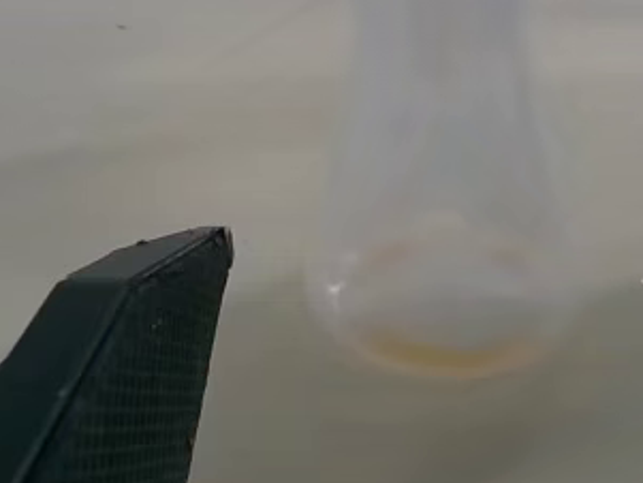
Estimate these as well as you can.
[INFO] camera-to-spot at (x=639, y=304) distance (cm): 24
[INFO] camera-to-spot at (x=144, y=404) distance (cm): 8
[INFO] camera-to-spot at (x=616, y=317) distance (cm): 24
[INFO] camera-to-spot at (x=118, y=411) distance (cm): 7
[INFO] camera-to-spot at (x=120, y=409) distance (cm): 7
[INFO] camera-to-spot at (x=63, y=443) distance (cm): 6
[INFO] distance from camera to the spot at (x=607, y=317) (cm): 24
